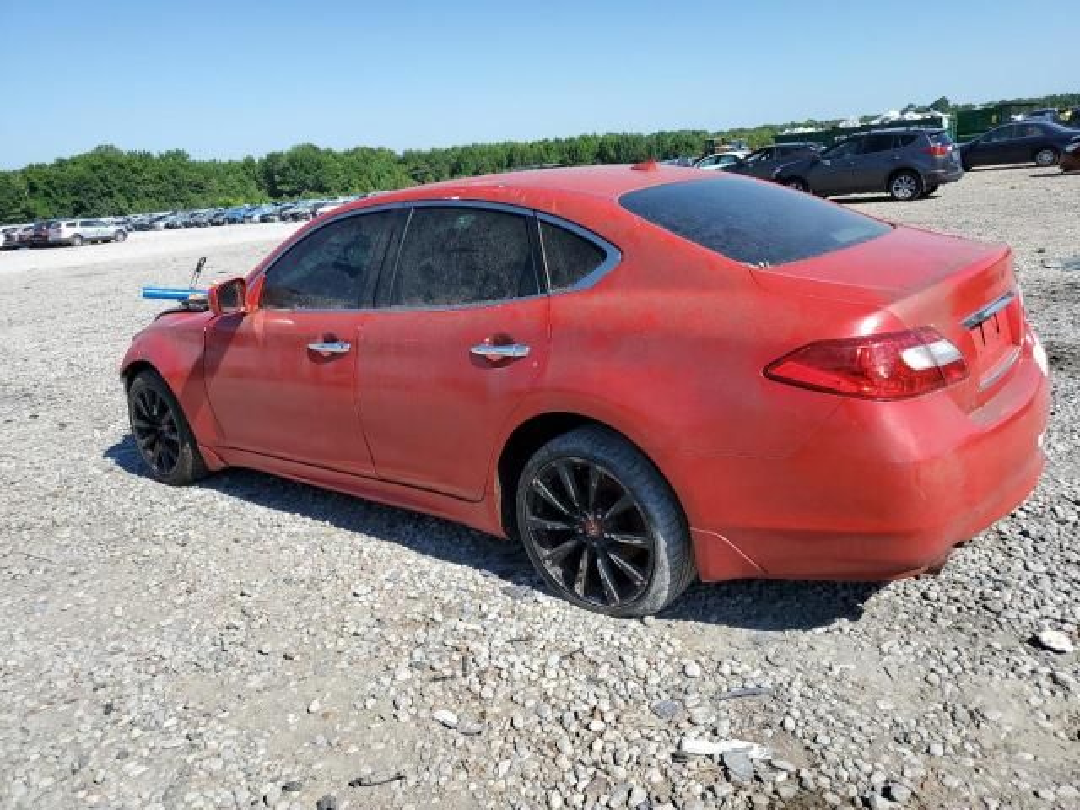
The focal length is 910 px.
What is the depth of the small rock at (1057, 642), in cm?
296.3
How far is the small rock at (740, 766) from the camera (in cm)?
254.8
